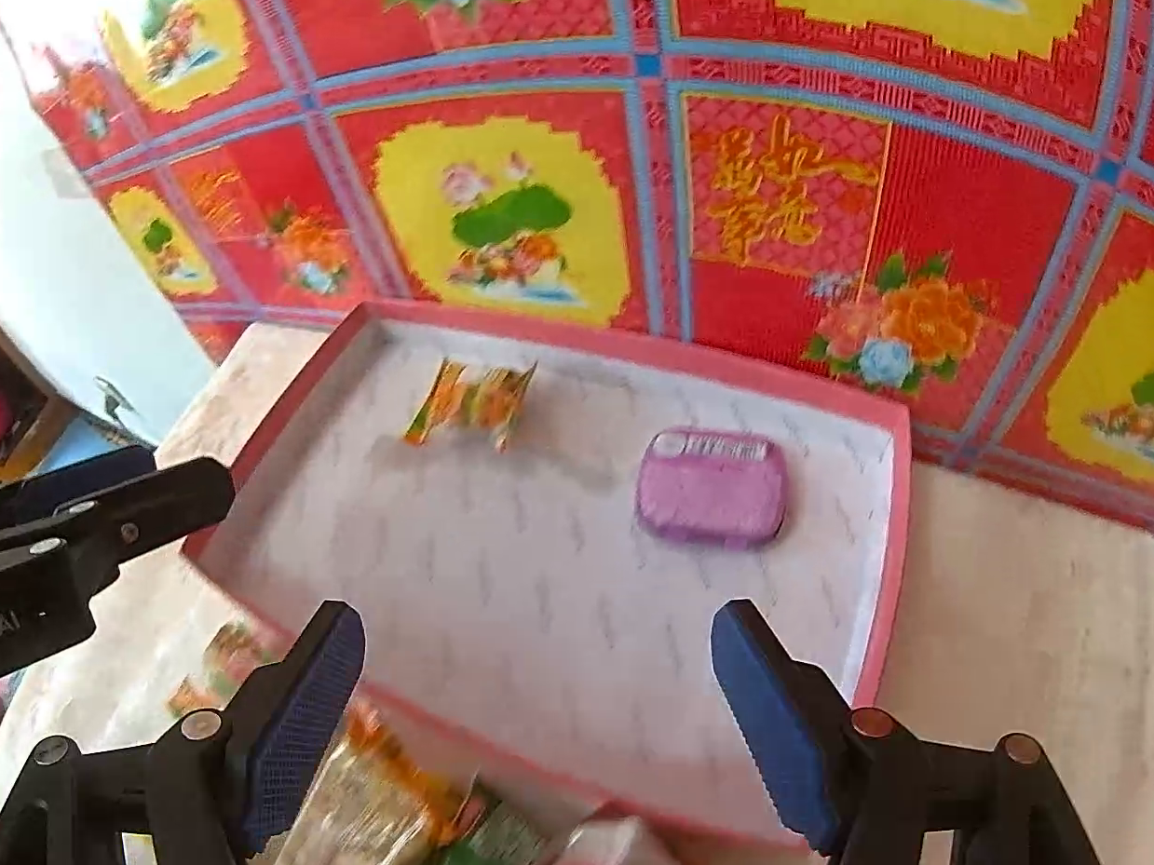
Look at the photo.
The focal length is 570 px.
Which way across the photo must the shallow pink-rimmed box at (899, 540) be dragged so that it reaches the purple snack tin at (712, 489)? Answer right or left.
Left
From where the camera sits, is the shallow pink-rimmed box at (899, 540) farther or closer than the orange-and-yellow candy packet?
Closer
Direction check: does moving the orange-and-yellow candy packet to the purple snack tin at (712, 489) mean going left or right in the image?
Right
